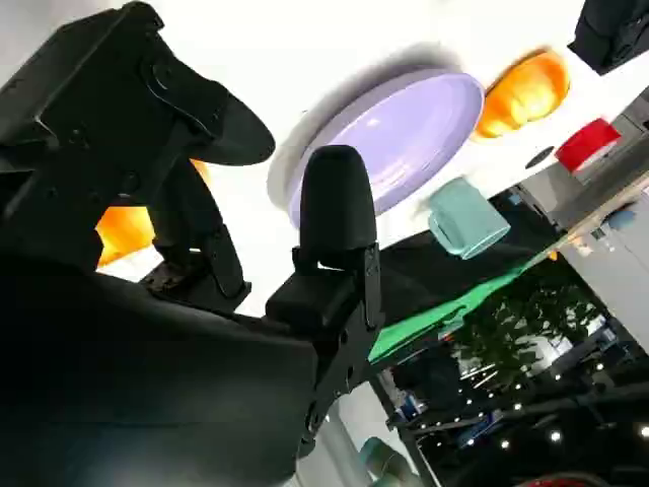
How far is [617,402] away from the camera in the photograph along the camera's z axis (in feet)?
12.434

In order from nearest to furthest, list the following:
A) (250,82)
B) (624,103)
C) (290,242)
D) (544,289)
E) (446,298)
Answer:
(250,82)
(290,242)
(624,103)
(446,298)
(544,289)

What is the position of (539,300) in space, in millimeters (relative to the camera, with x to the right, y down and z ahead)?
(1949, 484, 3585)

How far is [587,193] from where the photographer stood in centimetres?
185.1

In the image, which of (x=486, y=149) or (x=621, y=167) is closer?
(x=486, y=149)

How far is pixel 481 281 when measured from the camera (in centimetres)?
104.8

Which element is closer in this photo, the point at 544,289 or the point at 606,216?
the point at 606,216

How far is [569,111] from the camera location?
1.811 ft

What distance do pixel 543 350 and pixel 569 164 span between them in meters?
3.657

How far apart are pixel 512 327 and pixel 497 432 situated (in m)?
1.344

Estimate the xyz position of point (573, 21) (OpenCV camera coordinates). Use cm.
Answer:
(22.2, -20.3, 35.2)

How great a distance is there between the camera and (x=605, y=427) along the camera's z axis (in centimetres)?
380.4

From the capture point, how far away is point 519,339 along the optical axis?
385.3 centimetres

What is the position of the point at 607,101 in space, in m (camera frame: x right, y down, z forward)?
(0.443, -0.229, 0.616)

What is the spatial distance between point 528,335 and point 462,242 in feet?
12.429

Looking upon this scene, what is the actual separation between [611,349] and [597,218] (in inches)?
107.83

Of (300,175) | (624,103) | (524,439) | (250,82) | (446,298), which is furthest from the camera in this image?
(524,439)

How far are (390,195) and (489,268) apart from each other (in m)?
0.745

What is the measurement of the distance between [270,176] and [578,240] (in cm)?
245.8

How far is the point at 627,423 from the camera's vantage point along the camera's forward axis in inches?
146.70

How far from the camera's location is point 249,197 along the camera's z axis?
319mm

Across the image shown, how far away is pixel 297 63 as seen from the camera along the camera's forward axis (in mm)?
228

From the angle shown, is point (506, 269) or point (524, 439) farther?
point (524, 439)
